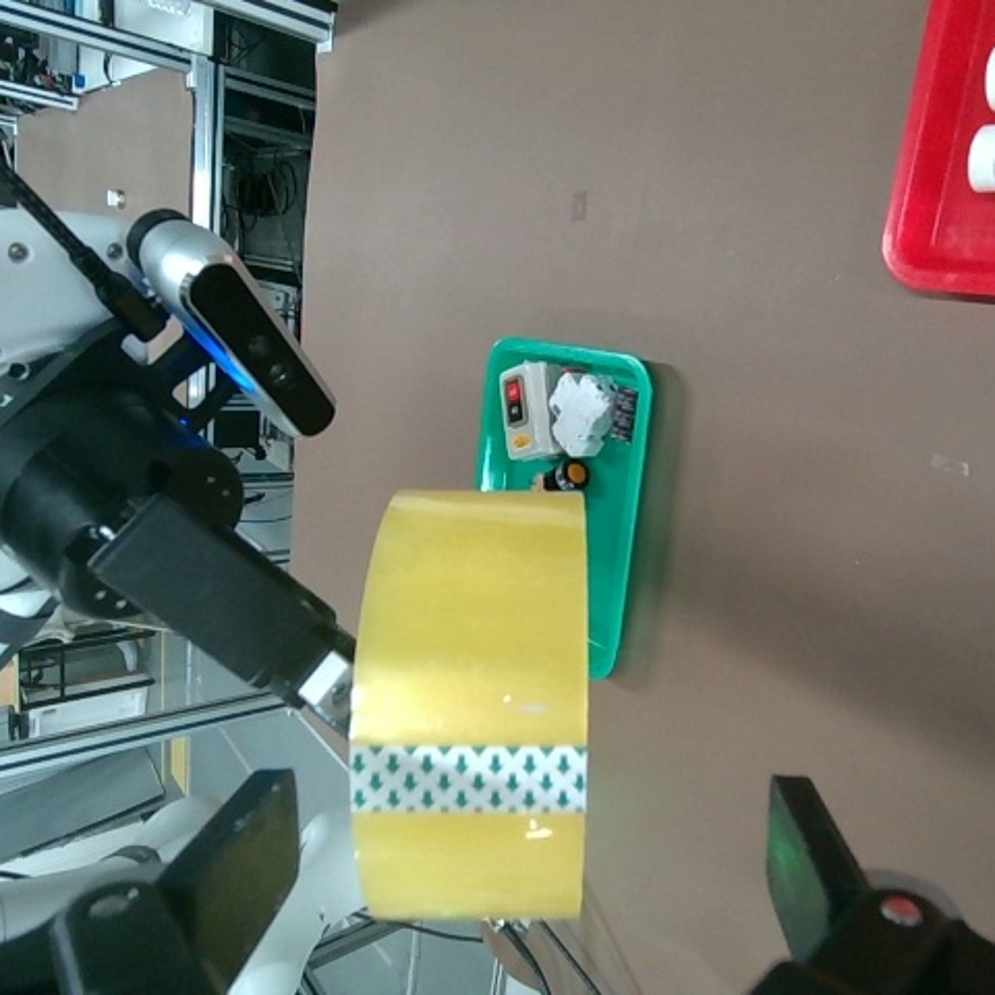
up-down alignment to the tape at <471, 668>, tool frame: Up by 0.9 inches.
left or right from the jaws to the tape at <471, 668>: Left.
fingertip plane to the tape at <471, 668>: 0.5 inches.
